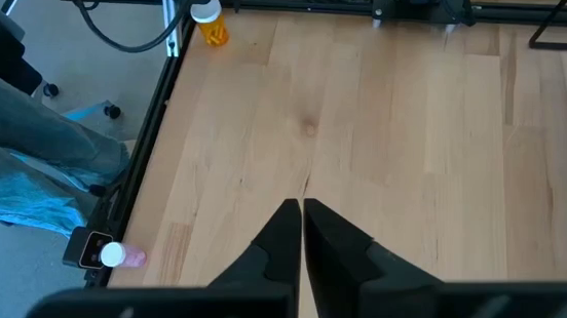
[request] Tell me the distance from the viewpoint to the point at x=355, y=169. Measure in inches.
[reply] 17.4 in
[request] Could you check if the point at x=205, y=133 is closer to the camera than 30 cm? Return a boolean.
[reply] false
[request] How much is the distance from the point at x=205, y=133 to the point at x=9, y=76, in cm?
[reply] 88.7 cm
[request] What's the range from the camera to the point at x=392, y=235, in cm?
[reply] 40.8 cm
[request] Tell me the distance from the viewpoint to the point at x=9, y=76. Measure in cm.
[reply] 96.8 cm
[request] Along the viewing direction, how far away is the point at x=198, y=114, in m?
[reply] 0.503 m
